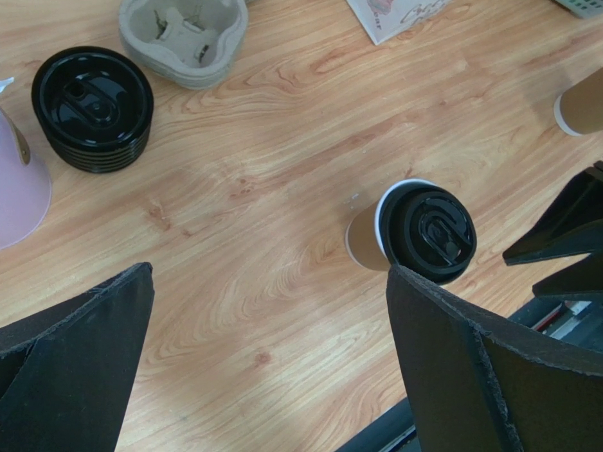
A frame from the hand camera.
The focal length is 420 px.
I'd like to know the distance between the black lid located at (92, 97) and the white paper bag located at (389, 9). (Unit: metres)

0.328 m

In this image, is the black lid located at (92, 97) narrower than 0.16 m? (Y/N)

Y

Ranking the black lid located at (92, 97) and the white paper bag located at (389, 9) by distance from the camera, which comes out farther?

the white paper bag

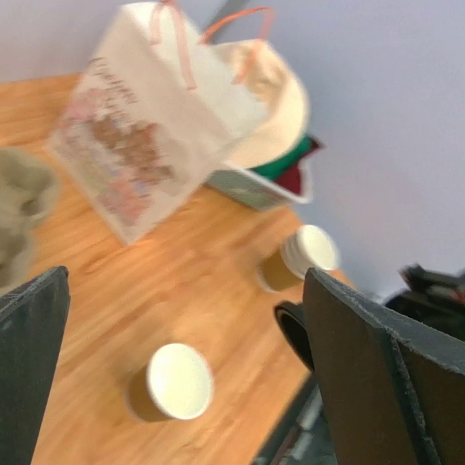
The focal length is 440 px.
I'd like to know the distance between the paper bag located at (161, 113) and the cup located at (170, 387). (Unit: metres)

0.334 m

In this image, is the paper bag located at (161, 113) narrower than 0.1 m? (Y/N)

N

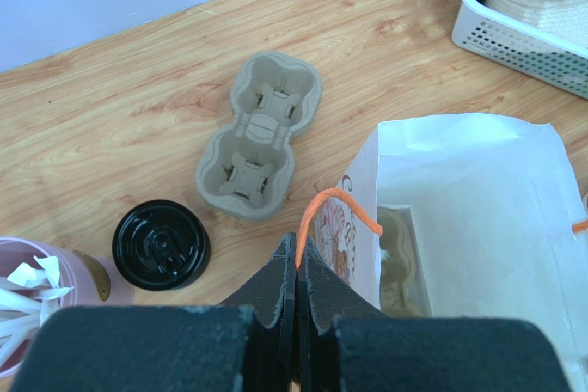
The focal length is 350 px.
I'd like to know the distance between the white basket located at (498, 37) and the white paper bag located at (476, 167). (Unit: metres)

0.338 m

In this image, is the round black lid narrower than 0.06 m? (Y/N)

N

